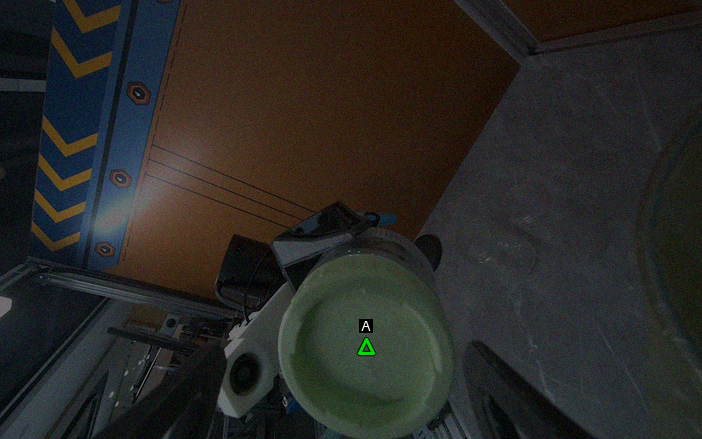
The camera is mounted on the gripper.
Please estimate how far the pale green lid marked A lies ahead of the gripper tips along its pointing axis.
roughly 13 mm
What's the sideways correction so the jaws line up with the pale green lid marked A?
10 mm right
